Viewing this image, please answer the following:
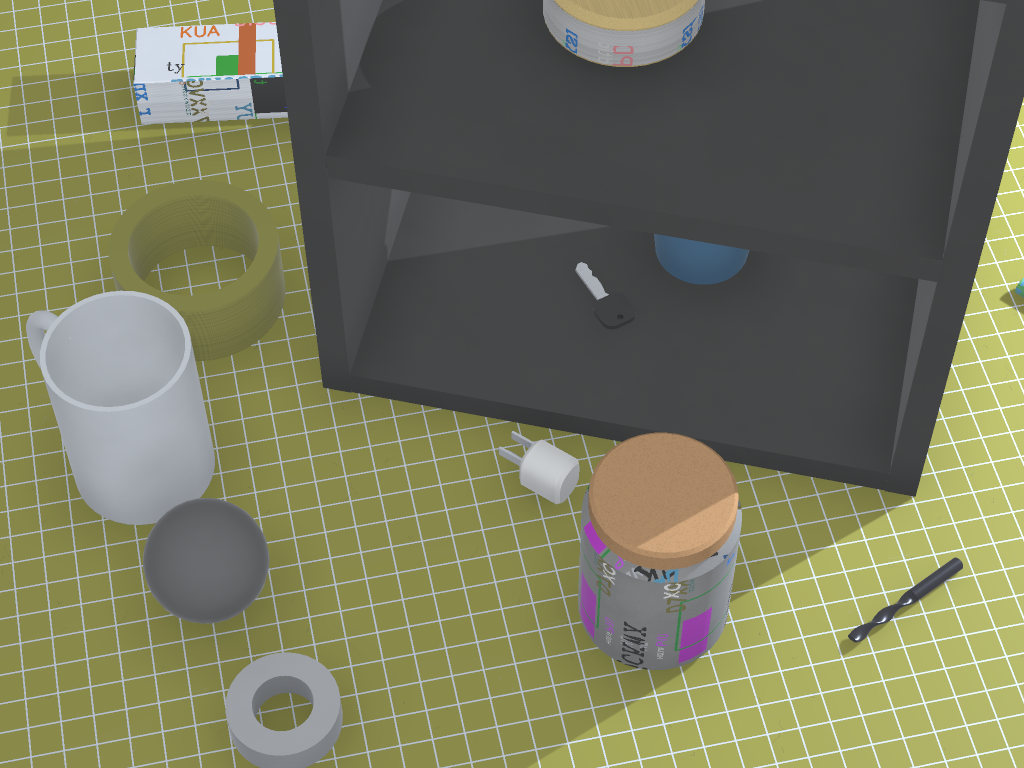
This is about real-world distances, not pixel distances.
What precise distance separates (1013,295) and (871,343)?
0.105 m

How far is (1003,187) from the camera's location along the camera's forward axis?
4.435ft

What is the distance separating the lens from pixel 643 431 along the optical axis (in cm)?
122.8

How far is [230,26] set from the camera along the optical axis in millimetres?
1382

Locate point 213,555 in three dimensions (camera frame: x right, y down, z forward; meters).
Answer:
(-0.155, 0.089, 1.126)

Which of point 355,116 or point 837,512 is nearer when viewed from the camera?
point 355,116

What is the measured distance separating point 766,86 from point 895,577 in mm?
279

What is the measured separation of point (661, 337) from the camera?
126.4cm

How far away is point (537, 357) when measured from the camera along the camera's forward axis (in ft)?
4.120

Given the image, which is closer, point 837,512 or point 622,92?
point 622,92

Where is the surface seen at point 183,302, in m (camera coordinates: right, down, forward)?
(-0.187, -0.047, 1.241)

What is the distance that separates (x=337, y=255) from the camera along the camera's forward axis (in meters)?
1.163

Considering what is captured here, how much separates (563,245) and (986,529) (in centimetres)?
30.1

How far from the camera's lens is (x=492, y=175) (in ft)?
3.568

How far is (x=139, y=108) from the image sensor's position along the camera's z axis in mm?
1373

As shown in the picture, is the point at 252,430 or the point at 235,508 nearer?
the point at 235,508

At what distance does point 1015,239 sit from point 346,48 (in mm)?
460
